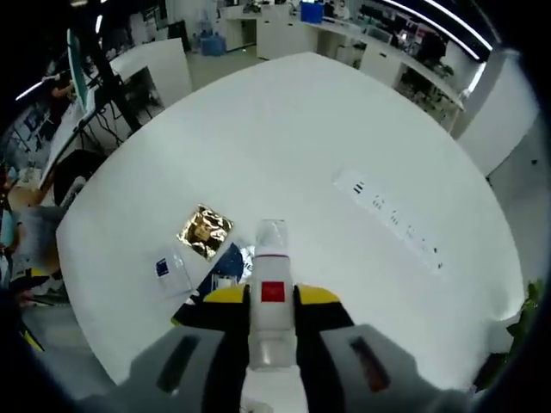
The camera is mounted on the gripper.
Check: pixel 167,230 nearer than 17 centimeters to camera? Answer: no
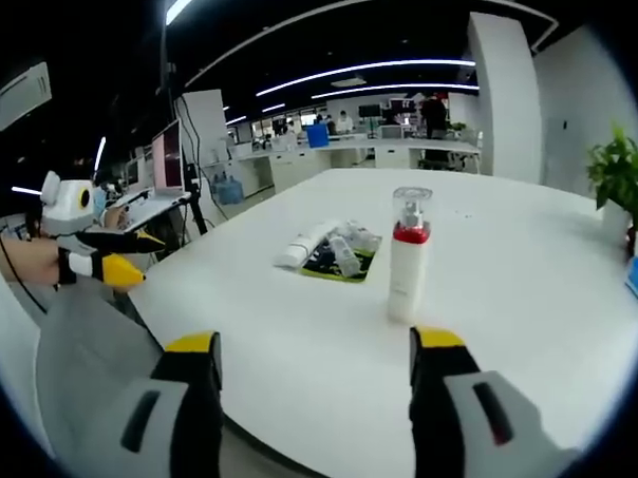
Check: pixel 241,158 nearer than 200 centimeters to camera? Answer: no
